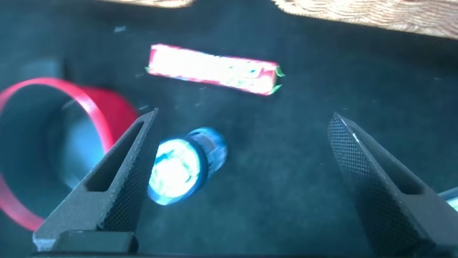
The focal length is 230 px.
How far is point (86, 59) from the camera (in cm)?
26.9
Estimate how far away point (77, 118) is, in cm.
27.8
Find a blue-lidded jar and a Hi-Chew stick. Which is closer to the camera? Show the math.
Blue-lidded jar: at (182, 168), depth ≈ 16.8 cm
Hi-Chew stick: at (212, 70), depth ≈ 22.1 cm
Comparison: 16.8 < 22.1
Closer to the camera: blue-lidded jar
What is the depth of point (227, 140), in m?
0.24
